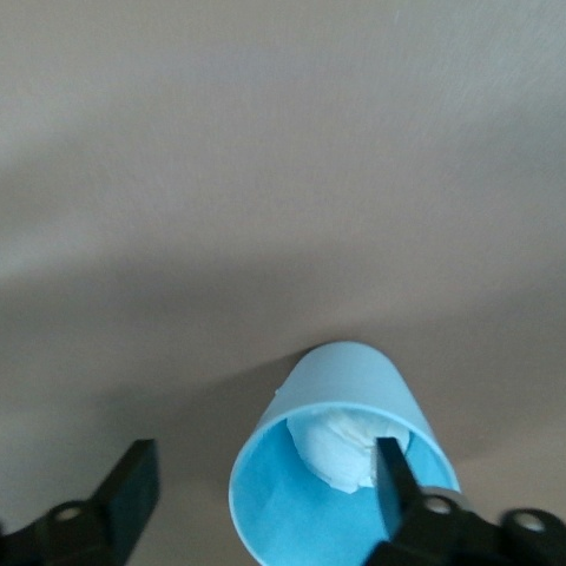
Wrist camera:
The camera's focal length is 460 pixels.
Is 1.9 inches more than the distance from the fingertips to the sky-blue cup @ x=293, y=521?
1. Yes 2. No
1. Yes

